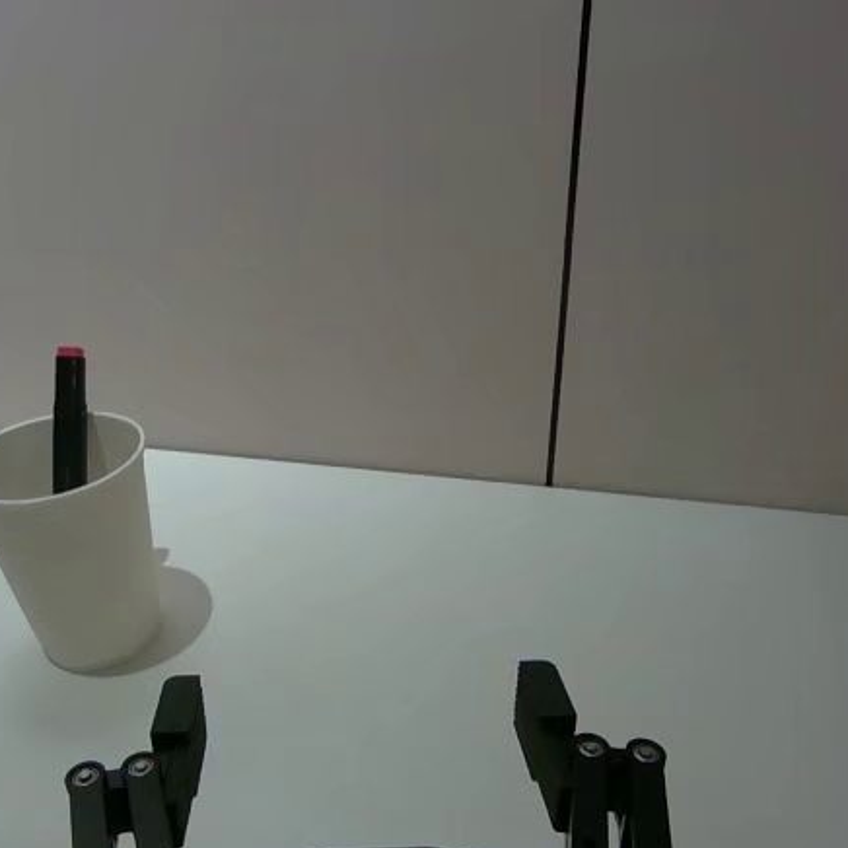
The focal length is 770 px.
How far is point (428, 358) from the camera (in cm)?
50.8
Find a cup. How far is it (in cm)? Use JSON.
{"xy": [74, 555], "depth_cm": 35.1}
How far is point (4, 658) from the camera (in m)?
0.414
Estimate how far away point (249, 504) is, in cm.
53.0
